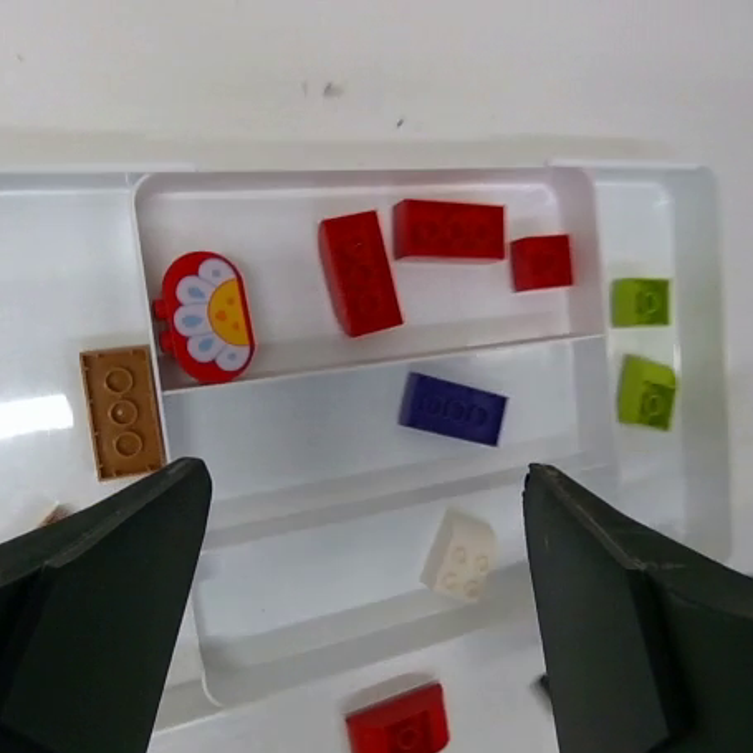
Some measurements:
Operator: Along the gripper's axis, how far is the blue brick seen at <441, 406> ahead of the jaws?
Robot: Around 159 mm.
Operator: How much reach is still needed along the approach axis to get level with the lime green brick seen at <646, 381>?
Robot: Around 206 mm.
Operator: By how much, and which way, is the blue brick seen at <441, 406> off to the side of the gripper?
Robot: Right: 38 mm.
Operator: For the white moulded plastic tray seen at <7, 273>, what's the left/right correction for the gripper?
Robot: Left: 175 mm.
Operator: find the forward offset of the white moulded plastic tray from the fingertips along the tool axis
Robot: Around 160 mm.
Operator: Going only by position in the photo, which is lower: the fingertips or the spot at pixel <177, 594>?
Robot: The spot at pixel <177, 594>.
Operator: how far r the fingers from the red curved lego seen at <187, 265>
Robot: Around 197 mm.
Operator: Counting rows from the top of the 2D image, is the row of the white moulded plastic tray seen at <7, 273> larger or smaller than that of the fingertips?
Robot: Smaller.
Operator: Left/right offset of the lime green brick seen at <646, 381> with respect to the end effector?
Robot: Right: 179 mm.
